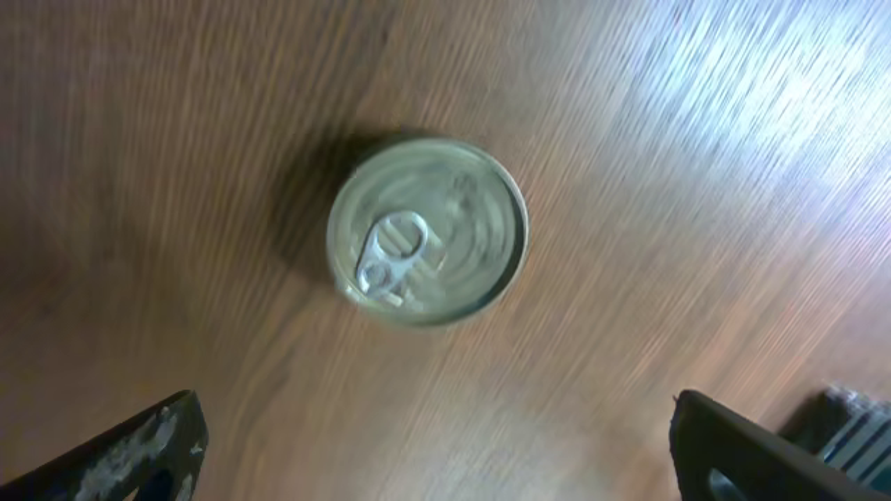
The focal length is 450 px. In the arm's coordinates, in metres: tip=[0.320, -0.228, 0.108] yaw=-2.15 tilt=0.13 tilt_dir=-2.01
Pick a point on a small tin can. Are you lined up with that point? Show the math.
Small tin can: at (428, 223)
Where the gripper would land: (413, 251)
Gap right in the image ≈ 0.005 m
Gap up in the image ≈ 0.010 m
Image right, in the arm's axes = (cos(yaw), sin(yaw)) = (cos(-2.15), sin(-2.15)) = (-0.547, -0.837)
Image up, in the arm's axes = (-sin(yaw), cos(yaw)) = (0.837, -0.547)
Move = gap right × image right + gap up × image up = 0.005 × (-0.547, -0.837) + 0.010 × (0.837, -0.547) = (0.006, -0.010) m
New position = tip + move = (0.320, -0.228) + (0.006, -0.010) = (0.326, -0.238) m
Length of the move = √(0.006² + (-0.010)²) = 0.012 m
Lined up (within 0.02 m)? 0.012 < 0.02, so yes
